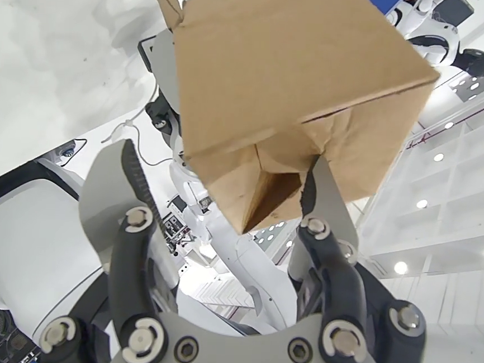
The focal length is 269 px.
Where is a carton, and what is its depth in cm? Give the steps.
Location: (297, 84)
Endpoints: (180, 106), (421, 57)
Apparent size = sqrt((421 - 180)^2 + (106 - 57)^2) = 246 px
Real size ≈ 9.6 cm
Depth = focal length * real size / apparent size = 269 * 9.6 / 246 = 10.5 cm
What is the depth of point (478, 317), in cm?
410.5
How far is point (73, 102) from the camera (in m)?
0.30
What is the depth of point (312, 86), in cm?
10.3
